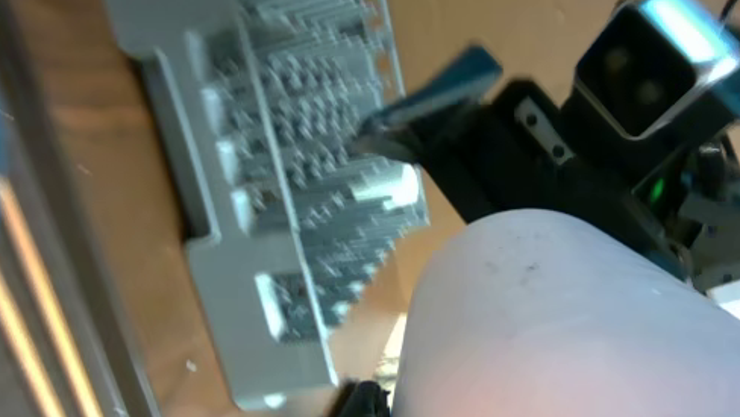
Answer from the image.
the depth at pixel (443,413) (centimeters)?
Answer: Pixel (443,413) sits about 6cm away.
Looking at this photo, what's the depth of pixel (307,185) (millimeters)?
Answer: Around 590mm.
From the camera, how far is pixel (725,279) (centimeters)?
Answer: 26cm, roughly.
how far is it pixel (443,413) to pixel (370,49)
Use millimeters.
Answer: Around 694mm, point to point.
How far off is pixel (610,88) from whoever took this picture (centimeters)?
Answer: Depth: 19cm.
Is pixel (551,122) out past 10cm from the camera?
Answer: yes
